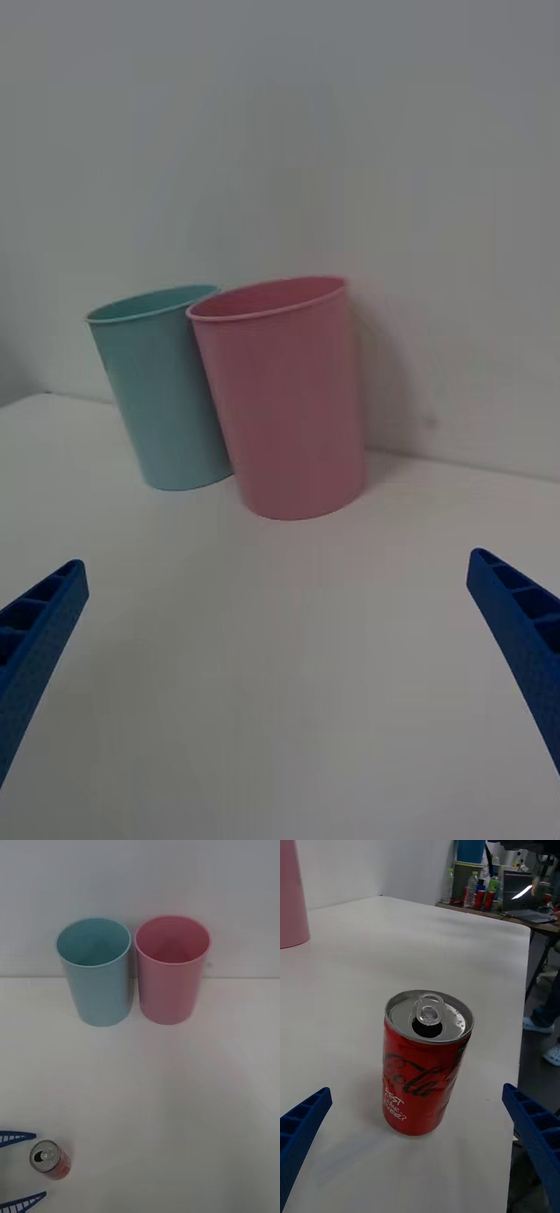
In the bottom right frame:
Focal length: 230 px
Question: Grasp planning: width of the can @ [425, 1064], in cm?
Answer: 4.9 cm

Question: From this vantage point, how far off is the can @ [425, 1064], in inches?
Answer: 4.9 in

